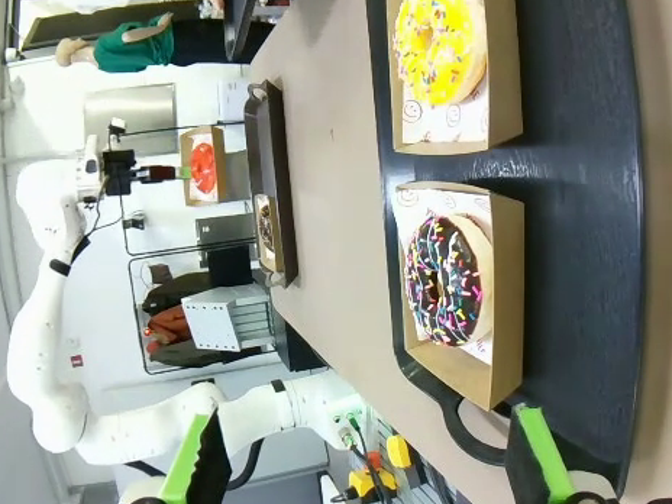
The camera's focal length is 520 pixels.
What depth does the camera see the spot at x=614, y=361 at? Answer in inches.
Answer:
About 10.1 inches.
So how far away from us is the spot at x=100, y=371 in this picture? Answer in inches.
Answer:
About 159.9 inches.
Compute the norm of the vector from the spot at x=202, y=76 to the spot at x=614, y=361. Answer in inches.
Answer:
About 168.2 inches.
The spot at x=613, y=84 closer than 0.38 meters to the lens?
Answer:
Yes.
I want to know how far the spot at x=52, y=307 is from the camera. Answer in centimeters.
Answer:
About 90.7 centimeters.
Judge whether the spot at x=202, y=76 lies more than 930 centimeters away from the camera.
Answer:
No.
